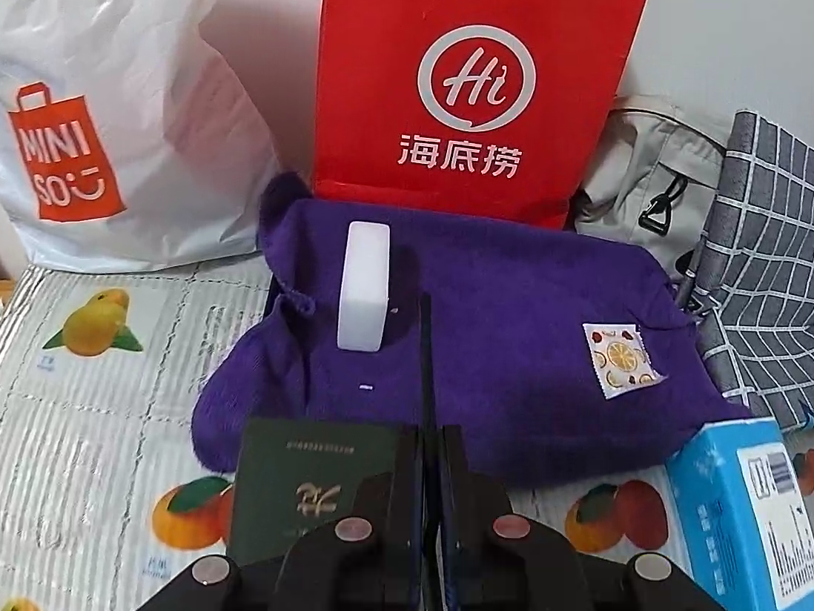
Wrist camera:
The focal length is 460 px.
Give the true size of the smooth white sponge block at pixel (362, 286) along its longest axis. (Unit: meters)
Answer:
That's around 0.092 meters.
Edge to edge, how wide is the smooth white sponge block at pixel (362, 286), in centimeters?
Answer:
I'd say 3.0 centimeters.
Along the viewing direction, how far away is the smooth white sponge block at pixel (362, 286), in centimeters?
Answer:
Roughly 27.9 centimeters.
